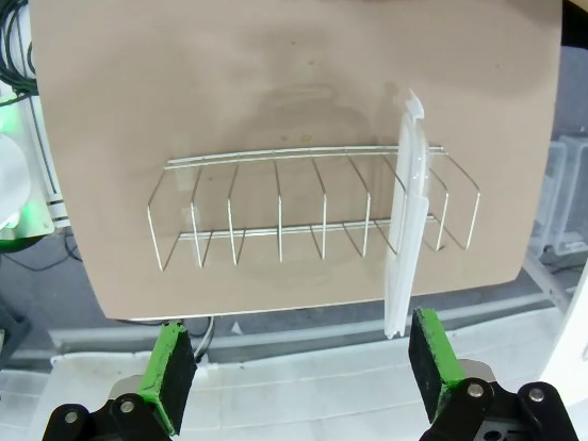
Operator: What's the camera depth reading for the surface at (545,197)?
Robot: 136 centimeters.
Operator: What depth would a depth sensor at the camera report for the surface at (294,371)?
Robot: 166 centimeters.
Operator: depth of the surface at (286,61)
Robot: 36 centimeters.
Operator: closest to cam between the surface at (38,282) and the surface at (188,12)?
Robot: The surface at (188,12).
